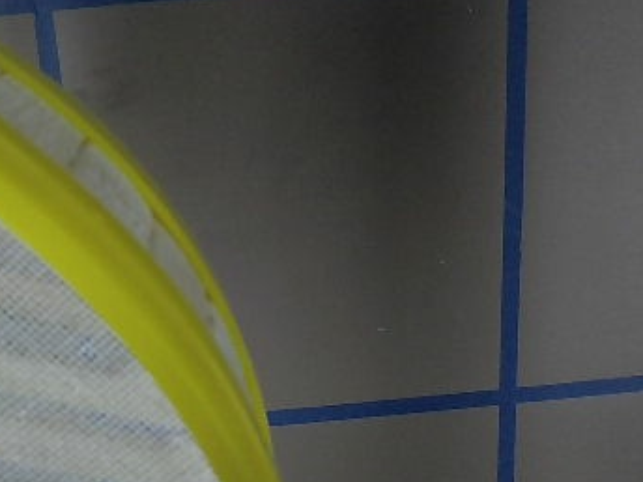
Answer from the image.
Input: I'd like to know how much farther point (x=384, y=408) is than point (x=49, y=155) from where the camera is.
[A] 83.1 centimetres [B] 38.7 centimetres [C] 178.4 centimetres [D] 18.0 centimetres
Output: B
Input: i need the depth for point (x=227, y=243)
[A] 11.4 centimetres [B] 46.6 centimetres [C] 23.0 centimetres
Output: B
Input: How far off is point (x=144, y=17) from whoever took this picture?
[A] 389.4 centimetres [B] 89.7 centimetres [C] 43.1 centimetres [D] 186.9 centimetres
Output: C
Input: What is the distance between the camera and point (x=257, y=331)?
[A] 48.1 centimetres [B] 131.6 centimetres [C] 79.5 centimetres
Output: A
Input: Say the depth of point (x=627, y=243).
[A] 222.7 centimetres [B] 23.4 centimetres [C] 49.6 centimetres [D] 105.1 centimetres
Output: C
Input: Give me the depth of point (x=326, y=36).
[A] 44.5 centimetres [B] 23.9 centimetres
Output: A
